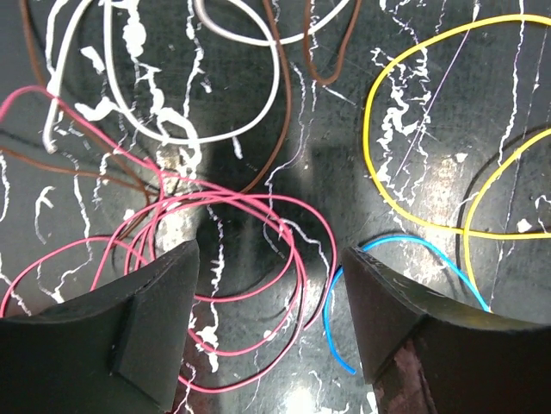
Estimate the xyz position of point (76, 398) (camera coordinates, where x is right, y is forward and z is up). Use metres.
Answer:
(-0.038, 0.062, -0.035)

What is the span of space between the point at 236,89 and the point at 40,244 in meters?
0.116

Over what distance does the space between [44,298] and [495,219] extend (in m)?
0.222

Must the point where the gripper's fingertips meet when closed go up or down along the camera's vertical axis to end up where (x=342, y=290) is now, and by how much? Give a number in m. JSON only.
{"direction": "down", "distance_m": 0.020}

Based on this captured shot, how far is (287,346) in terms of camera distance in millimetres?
171

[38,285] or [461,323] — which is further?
[38,285]

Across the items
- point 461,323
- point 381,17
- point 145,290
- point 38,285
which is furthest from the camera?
point 38,285

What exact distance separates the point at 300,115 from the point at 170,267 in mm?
84

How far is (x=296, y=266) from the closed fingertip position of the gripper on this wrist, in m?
0.019

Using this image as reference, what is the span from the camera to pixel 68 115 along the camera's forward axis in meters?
0.141

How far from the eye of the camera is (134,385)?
8.1cm

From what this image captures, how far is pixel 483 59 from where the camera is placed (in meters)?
0.143

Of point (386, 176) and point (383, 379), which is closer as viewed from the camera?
point (383, 379)

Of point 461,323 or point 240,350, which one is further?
point 240,350

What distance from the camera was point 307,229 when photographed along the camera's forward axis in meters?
0.158

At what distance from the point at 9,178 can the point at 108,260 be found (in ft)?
0.182

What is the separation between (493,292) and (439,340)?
0.430 feet

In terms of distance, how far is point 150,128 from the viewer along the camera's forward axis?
0.145 meters

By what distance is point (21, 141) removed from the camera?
144mm

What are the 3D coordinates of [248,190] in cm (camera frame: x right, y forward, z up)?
(-1.3, 15.2, 0.9)

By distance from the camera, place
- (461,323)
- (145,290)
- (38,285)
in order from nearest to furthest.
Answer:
(461,323) → (145,290) → (38,285)

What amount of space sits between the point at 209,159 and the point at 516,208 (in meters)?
0.147

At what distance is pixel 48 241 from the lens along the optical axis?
15.5 centimetres

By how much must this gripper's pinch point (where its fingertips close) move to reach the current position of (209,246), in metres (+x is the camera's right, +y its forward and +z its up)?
(-0.030, 0.009, 0.002)

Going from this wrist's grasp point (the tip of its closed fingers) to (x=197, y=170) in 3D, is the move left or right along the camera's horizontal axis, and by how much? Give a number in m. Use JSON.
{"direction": "left", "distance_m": 0.033}

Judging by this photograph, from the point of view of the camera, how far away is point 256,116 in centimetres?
14.6

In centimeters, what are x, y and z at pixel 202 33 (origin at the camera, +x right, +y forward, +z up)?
(-3.1, 13.7, 7.3)
